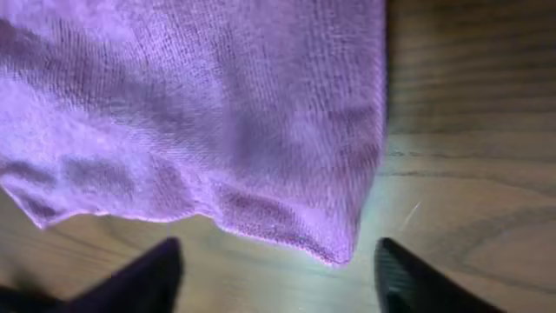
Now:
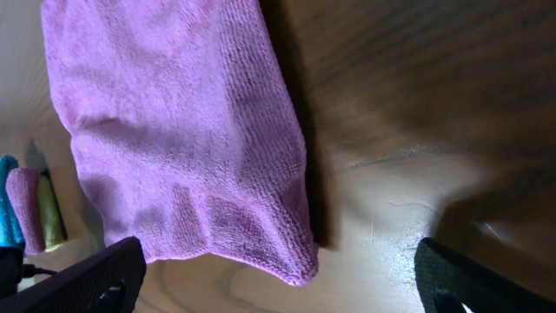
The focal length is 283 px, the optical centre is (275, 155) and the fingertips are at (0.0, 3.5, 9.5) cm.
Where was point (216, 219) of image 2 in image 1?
[233, 198]
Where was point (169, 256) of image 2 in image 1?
[141, 217]
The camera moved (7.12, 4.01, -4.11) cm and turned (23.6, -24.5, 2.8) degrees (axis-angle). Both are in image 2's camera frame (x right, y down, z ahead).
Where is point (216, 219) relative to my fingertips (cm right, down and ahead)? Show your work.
Same point in image 1: (233, 198)
Lens distortion: small
Without the rotation = (233, 198) rotated by (-23.6, 24.5, -2.8) degrees = (368, 339)
Disparity in x = 368 - 216 = 152 px
Pixels from centre = 368 - 275 = 93 px
Depth = (focal length × move right - pixels from centre × move ahead) / disparity = (283 × 7.12 - 93 × (-4.11)) / 152 = (2014.96 - (-382.23)) / 152 = 2397.19 / 152 = 15.8 cm
Right of the camera = (x - centre x) × depth / focal length = (216 - 275) × 15.8 / 283 = -3.3 cm
Down from the camera = (y - centre y) × depth / focal length = (219 - 155) × 15.8 / 283 = 3.6 cm
From the fingertips = (right, down, depth) - fingertips = (-3.3, 3.6, 15.8) - (0.0, 3.5, 9.5) = (-3.3, 0.1, 6.3) cm
Would closing now pinch that exact spot? no
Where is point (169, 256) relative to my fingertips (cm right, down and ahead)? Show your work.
Same point in image 1: (141, 217)
Lens distortion: small
Without the rotation = (141, 217) rotated by (-23.6, 24.5, -2.8) degrees = (267, 350)
Disparity in x = 267 - 169 = 98 px
Pixels from centre = 267 - 275 = -8 px
Depth = (focal length × move right - pixels from centre × move ahead) / disparity = (283 × 7.12 - (-8) × (-4.11)) / 98 = (2014.96 - 32.88) / 98 = 1982.08 / 98 = 20.2 cm
Right of the camera = (x - centre x) × depth / focal length = (169 - 275) × 20.2 / 283 = -7.6 cm
Down from the camera = (y - centre y) × depth / focal length = (256 - 155) × 20.2 / 283 = 7.2 cm
From the fingertips = (right, down, depth) - fingertips = (-7.6, 7.2, 20.2) - (0.0, 3.5, 9.5) = (-7.6, 3.7, 10.7) cm
Would closing now pinch that exact spot? no
